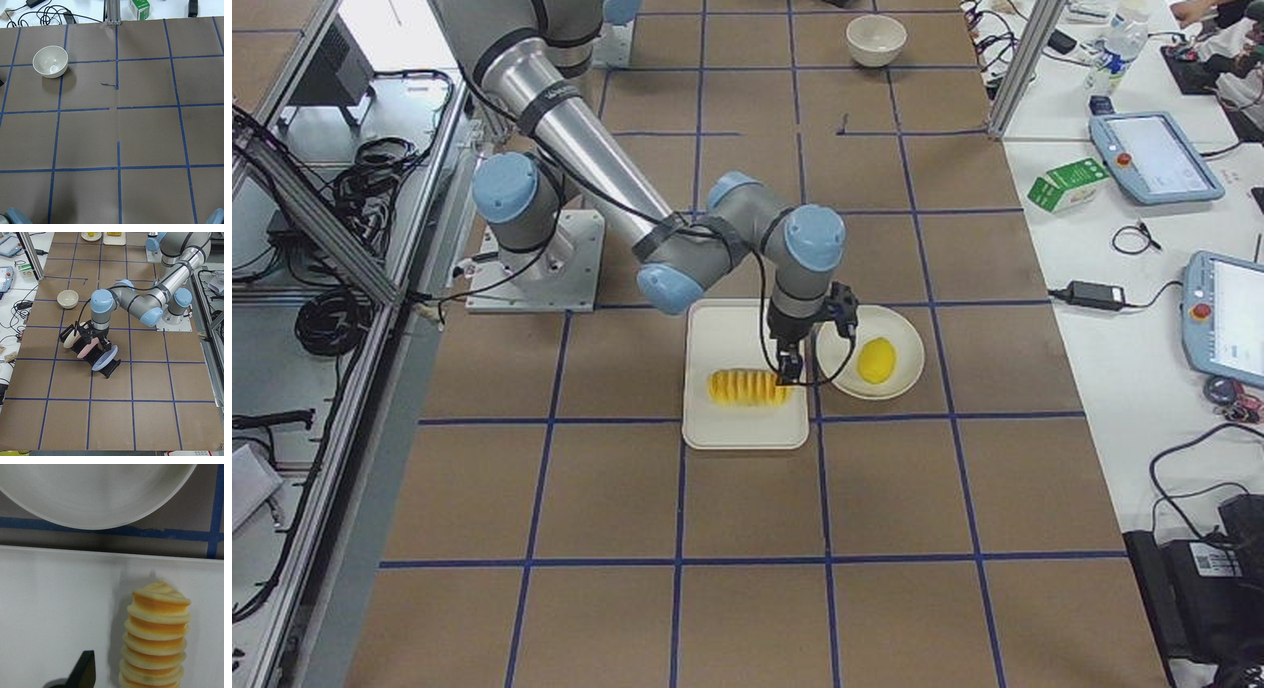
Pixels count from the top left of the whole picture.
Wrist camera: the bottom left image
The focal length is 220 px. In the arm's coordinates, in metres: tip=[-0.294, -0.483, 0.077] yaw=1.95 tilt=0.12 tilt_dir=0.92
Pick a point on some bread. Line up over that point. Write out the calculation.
Bread: pixel (156, 632)
Where the gripper would land: (154, 632)
Gap right in the image ≈ 0.002 m
Gap up in the image ≈ -0.001 m
Image right, in the arm's axes = (cos(yaw), sin(yaw)) = (cos(1.95), sin(1.95)) = (-0.370, 0.929)
Image up, in the arm's axes = (-sin(yaw), cos(yaw)) = (-0.929, -0.370)
Move = gap right × image right + gap up × image up = 0.002 × (-0.370, 0.929) + (-0.001) × (-0.929, -0.370) = (0.000, 0.002) m
Target = tip + move = (-0.294, -0.483) + (0.000, 0.002) = (-0.294, -0.481) m
Distance to move = √(0.000² + 0.002²) = 0.002 m
Lined up before the move (within 0.02 m)? 0.002 < 0.02, so yes
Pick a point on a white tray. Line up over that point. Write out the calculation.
White tray: pixel (49, 618)
Where the gripper would land: (154, 632)
Gap right in the image ≈ -0.108 m
Gap up in the image ≈ -0.001 m
Image right, in the arm's axes = (cos(yaw), sin(yaw)) = (cos(1.95), sin(1.95)) = (-0.370, 0.929)
Image up, in the arm's axes = (-sin(yaw), cos(yaw)) = (-0.929, -0.370)
Move = gap right × image right + gap up × image up = -0.108 × (-0.370, 0.929) + (-0.001) × (-0.929, -0.370) = (0.041, -0.100) m
Target = tip + move = (-0.294, -0.483) + (0.041, -0.100) = (-0.253, -0.583) m
Distance to move = √(0.041² + (-0.100)²) = 0.108 m
Lined up before the move (within 0.02 m)? 0.108 ≥ 0.02, so no
